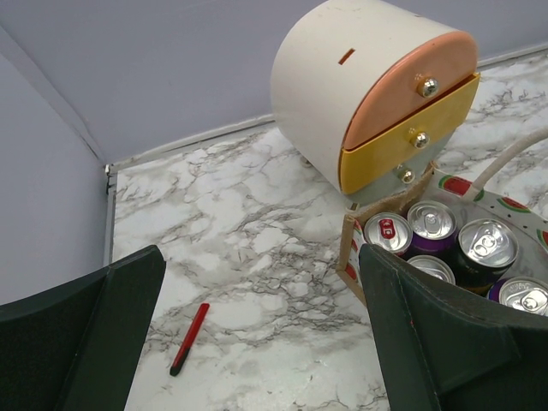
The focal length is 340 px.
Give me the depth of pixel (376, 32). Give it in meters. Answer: 0.380 m
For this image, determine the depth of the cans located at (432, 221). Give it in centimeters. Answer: 38.8 cm
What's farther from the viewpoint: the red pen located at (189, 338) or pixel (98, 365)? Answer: the red pen located at (189, 338)
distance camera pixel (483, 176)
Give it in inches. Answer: 14.0 in
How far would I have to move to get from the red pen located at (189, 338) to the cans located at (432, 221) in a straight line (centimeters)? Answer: 35.3 cm
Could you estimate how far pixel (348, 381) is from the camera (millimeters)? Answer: 414 mm
